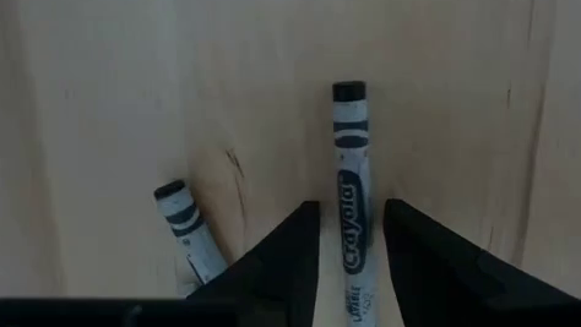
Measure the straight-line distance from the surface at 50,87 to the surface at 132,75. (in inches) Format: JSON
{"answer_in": 0.9}
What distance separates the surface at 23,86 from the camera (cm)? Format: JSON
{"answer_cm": 10.3}
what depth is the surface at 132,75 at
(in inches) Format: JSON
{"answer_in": 3.9}
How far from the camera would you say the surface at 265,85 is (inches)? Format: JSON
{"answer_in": 3.7}
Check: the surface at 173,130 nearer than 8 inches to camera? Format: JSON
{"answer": true}
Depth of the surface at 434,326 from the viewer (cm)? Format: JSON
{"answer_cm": 7.3}
